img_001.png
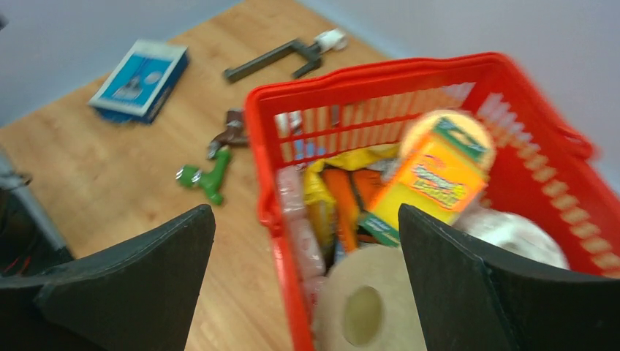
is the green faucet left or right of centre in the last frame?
left
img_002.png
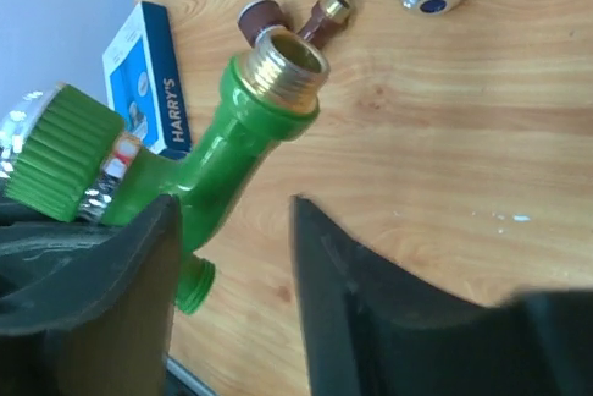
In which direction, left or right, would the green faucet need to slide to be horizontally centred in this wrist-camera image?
right
